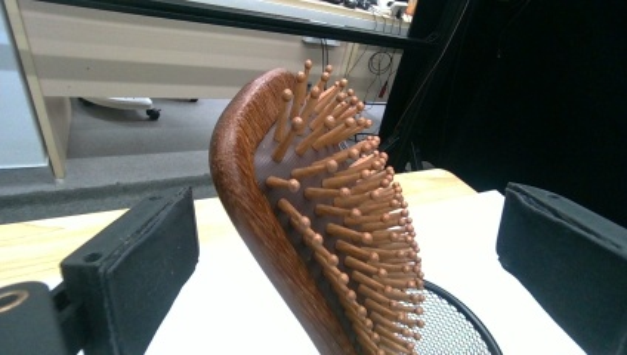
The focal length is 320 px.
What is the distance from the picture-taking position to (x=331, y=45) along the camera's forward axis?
1.392 m

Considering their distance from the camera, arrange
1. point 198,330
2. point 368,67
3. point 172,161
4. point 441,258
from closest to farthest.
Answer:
1. point 198,330
2. point 441,258
3. point 172,161
4. point 368,67

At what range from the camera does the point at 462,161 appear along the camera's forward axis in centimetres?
146.0

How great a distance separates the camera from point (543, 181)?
3.813ft

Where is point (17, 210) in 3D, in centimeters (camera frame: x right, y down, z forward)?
(-98.3, 10.9, 105.3)

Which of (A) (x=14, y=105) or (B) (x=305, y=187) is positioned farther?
(A) (x=14, y=105)

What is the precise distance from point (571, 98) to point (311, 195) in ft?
4.363

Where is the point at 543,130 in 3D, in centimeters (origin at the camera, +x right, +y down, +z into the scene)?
(82.4, -16.8, 114.5)

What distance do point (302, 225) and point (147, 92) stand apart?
1.330m

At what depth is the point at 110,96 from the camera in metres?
1.156

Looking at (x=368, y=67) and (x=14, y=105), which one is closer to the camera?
(x=14, y=105)

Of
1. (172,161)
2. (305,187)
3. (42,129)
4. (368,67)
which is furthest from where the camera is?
(368,67)

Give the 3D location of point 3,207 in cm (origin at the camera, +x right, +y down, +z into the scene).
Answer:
(-102.5, 9.9, 105.3)

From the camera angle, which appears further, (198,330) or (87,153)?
(87,153)

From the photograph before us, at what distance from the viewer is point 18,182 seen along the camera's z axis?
112.8 cm

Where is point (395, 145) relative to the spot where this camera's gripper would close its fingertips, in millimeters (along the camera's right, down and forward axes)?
(365, -155, 1366)

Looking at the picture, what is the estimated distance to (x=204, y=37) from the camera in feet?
3.818

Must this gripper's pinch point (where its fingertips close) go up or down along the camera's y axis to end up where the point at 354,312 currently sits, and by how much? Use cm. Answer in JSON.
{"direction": "down", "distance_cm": 2.8}

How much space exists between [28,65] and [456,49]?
1460 mm

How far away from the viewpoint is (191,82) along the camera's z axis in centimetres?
124.8

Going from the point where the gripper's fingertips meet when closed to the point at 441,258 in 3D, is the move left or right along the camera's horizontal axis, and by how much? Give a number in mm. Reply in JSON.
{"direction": "right", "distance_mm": 137}

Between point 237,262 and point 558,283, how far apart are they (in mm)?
266

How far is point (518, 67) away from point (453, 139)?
1.266 feet

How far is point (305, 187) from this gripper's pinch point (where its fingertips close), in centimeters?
3.8

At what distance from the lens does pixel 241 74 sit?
1.318 meters

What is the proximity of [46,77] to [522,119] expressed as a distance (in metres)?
1.669

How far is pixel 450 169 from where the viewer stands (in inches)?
59.55
